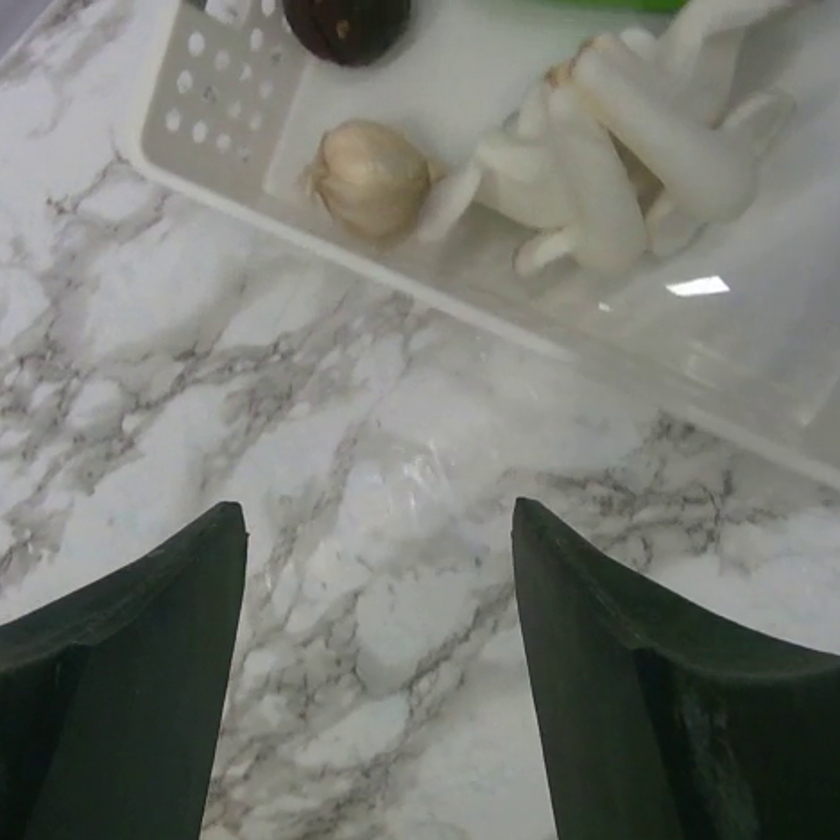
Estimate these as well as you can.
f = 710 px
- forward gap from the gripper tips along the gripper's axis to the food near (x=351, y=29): 22.9 cm
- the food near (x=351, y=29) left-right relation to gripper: left
